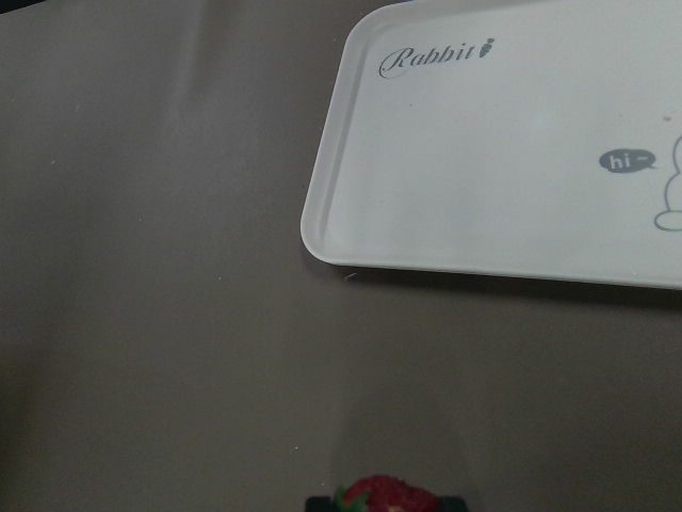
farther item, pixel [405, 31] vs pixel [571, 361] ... Pixel [405, 31].
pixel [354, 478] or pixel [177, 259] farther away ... Pixel [177, 259].
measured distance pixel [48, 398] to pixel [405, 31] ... 42.1 centimetres.
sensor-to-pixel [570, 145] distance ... 30.4 centimetres.
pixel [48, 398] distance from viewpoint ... 41.2 centimetres.
